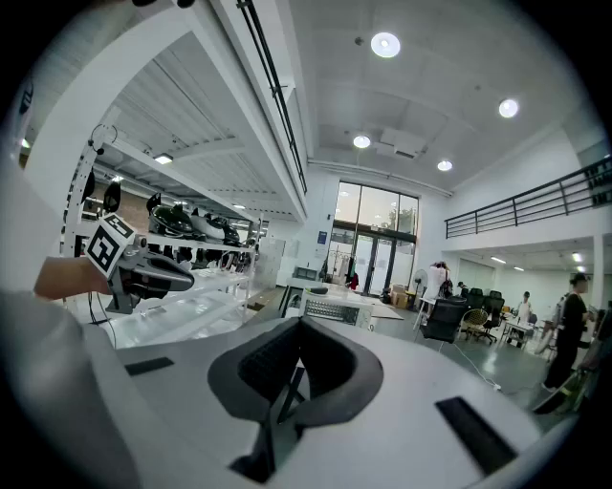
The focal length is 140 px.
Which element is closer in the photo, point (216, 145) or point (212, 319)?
point (212, 319)

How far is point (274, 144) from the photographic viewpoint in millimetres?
1746

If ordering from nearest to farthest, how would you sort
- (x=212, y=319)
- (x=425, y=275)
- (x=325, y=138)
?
(x=212, y=319) → (x=425, y=275) → (x=325, y=138)

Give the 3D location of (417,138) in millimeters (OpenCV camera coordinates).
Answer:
(3468, -3291, 3046)

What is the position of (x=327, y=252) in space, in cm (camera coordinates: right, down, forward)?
(88.8, 19.1, 512.5)

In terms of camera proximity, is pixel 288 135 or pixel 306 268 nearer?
pixel 288 135

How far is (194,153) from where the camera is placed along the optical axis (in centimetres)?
165.7

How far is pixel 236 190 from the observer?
11.832 ft

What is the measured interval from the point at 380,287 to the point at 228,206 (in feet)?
18.60

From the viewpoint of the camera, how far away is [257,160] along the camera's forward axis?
1791 mm

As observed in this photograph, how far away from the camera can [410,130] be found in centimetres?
316.9

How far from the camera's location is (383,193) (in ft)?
17.54

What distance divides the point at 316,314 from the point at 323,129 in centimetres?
581.6

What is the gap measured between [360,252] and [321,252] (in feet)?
5.08

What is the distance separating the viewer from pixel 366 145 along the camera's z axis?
372.4 centimetres

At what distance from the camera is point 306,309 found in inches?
39.43

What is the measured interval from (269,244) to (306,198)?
227.1 cm
